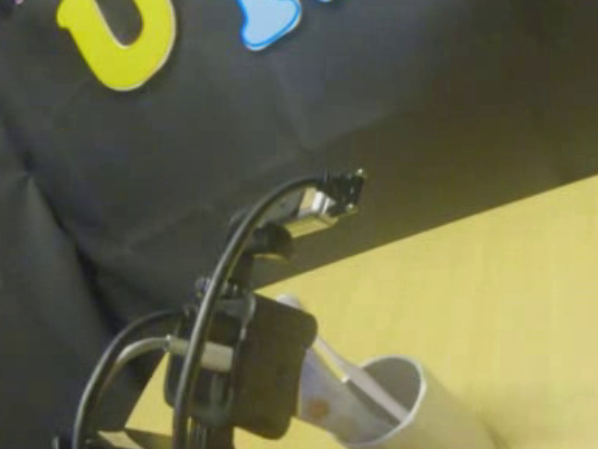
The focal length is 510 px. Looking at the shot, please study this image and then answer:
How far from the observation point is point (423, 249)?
0.666 m

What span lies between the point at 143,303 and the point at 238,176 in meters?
0.537

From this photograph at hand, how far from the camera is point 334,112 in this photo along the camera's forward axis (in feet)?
2.262

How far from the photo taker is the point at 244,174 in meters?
0.832

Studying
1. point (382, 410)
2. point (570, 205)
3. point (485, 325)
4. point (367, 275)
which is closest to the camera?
point (382, 410)

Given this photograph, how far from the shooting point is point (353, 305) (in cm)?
65.3

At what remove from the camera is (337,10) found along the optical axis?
609 mm

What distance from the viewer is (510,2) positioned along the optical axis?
0.500 meters

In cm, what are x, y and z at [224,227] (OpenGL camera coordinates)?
(-13.6, -0.2, -91.6)

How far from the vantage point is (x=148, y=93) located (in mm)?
854

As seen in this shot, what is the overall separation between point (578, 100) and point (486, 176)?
16.5cm

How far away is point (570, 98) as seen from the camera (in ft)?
1.724

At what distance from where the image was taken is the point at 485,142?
23.93 inches

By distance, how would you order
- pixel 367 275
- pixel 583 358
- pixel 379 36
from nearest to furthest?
1. pixel 583 358
2. pixel 379 36
3. pixel 367 275

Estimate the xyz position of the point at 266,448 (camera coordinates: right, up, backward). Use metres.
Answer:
(-0.056, -0.255, -0.504)

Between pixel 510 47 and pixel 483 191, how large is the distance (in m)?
0.222

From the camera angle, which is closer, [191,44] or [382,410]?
[382,410]

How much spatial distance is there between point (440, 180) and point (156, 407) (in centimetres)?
59.2

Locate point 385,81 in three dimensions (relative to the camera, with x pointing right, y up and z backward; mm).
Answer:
(96, 204, -628)

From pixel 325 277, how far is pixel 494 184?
0.306 m

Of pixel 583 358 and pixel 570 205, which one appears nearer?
pixel 583 358

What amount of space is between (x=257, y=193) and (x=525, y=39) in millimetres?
483

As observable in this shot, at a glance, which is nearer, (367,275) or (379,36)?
(379,36)
